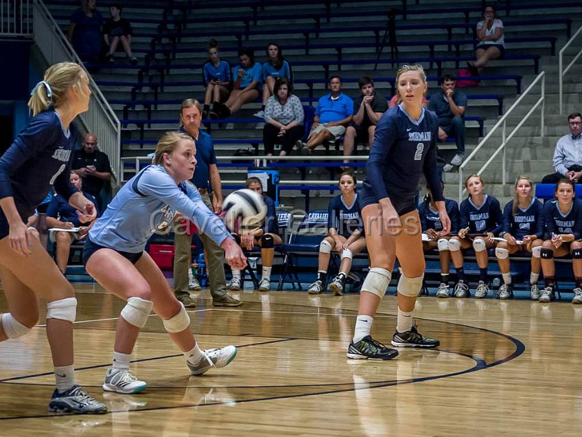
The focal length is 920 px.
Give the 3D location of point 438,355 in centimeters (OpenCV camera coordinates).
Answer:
(96, 90, 604)

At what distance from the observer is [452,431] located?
3.72 m

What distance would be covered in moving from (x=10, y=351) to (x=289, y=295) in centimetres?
537

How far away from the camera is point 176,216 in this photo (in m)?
8.84

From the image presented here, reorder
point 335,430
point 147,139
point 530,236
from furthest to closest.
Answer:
point 147,139, point 530,236, point 335,430

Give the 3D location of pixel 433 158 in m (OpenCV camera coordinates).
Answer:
(0.95, -0.40, 6.18)

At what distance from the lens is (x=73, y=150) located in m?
4.43

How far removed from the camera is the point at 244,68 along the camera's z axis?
17.2 m

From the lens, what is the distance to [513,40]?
54.7 ft

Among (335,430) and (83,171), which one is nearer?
(335,430)

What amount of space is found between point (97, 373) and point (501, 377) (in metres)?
2.25

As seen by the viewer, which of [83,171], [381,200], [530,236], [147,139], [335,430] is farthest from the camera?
[147,139]

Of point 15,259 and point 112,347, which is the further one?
point 112,347

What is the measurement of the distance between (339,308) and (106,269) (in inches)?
202

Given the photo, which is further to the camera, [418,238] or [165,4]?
[165,4]

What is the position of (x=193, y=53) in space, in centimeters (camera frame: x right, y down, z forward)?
(-202, -341, 1910)

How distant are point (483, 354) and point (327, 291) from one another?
5762 millimetres

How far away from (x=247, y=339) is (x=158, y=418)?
9.56 feet

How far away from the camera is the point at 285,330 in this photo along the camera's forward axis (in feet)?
24.6

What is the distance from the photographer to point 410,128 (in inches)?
234

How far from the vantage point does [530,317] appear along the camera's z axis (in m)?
8.77

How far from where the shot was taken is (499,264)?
11.1 meters

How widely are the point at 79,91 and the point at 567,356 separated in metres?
3.60
